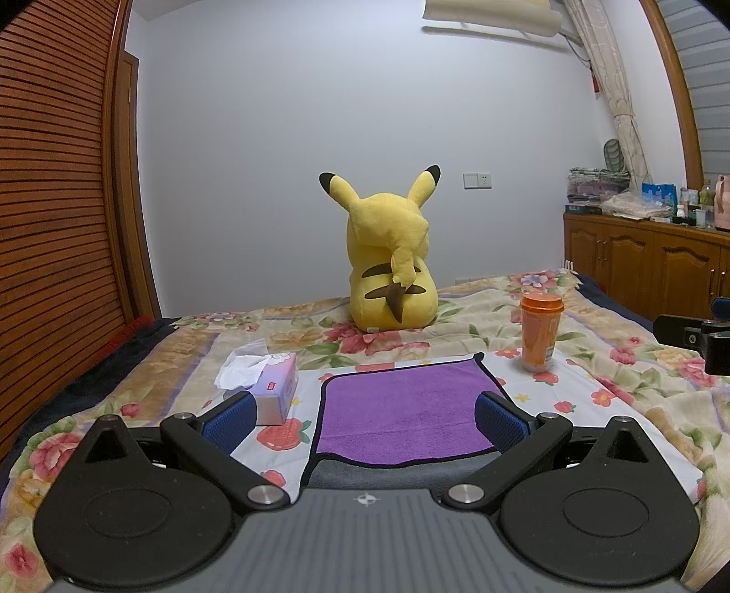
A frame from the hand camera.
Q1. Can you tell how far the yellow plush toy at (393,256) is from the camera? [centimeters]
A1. That's 81.8 cm.

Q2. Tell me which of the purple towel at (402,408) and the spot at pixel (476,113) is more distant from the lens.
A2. The spot at pixel (476,113) lies farther out.

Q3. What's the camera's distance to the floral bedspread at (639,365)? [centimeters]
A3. Close to 53.8 cm.

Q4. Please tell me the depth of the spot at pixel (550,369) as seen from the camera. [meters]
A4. Estimated at 0.565 m.

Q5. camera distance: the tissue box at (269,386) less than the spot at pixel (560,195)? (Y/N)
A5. Y

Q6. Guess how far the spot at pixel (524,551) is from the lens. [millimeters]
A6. I'd estimate 41 mm.

